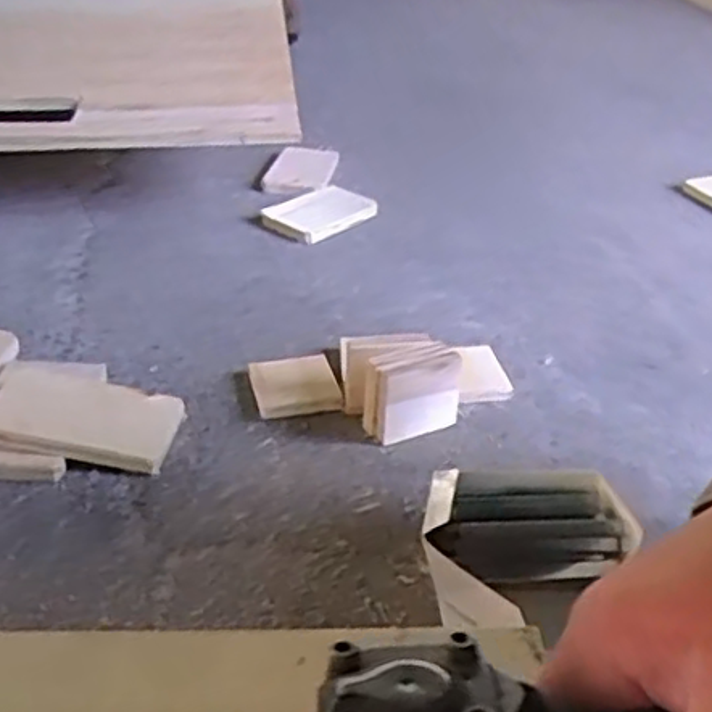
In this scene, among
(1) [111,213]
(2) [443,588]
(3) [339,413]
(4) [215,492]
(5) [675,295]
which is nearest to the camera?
(2) [443,588]

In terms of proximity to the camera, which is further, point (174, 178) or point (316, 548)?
point (174, 178)

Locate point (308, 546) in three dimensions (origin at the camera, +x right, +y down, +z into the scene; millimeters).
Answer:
(-35, 141, 685)

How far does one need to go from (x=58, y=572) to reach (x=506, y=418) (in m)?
0.399

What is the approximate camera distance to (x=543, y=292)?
1.013 meters

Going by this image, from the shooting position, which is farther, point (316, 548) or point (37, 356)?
point (37, 356)

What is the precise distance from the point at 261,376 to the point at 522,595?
0.328 m

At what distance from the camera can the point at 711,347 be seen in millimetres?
946

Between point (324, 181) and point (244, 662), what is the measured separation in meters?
0.821

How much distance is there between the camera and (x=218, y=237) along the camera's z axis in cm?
106.5

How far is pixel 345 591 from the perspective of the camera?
65.1cm

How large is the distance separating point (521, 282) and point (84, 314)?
1.554 ft

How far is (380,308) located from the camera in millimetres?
978

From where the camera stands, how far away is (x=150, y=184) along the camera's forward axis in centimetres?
120.2

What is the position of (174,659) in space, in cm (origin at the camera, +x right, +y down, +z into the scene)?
(-9.1, 15.2, 47.0)

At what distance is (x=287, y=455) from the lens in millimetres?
772

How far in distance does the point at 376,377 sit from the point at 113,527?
0.772ft

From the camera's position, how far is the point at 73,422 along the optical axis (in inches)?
29.22

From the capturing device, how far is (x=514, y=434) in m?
0.811

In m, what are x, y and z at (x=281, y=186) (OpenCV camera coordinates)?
(-0.097, -0.220, 1.185)

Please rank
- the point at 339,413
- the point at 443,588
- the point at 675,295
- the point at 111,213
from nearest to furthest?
the point at 443,588
the point at 339,413
the point at 675,295
the point at 111,213

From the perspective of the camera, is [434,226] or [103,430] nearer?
[103,430]

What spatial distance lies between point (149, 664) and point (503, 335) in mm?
570
